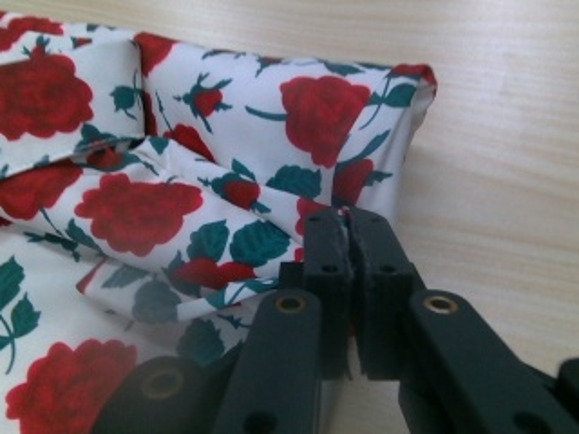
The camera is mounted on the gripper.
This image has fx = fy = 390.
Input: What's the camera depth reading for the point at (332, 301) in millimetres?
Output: Close to 78mm.
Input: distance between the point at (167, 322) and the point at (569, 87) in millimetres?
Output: About 195mm.
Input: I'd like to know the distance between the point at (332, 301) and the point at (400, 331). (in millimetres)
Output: The distance is about 15mm.
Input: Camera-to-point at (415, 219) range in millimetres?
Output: It's 142mm away.
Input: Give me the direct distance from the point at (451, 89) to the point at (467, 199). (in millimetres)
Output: roughly 62mm
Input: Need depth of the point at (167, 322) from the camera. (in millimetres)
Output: 105mm, roughly.
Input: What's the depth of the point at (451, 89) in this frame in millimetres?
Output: Its depth is about 178mm.
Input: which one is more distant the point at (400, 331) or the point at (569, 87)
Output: The point at (569, 87) is the farther one.
